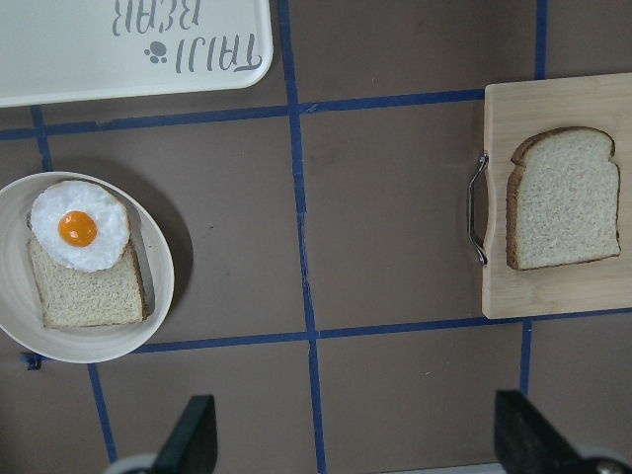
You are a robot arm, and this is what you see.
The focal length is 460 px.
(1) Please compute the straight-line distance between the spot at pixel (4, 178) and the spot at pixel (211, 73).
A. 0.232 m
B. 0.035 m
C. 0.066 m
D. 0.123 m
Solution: A.
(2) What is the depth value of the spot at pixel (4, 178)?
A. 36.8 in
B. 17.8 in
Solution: B.
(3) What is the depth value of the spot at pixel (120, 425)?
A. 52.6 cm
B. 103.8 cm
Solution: A.
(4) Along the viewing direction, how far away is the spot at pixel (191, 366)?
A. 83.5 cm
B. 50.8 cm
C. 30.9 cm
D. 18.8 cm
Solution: B.
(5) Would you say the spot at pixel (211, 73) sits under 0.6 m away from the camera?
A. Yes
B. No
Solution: A.
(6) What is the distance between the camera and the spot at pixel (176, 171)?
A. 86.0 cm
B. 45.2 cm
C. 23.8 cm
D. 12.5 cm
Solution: B.
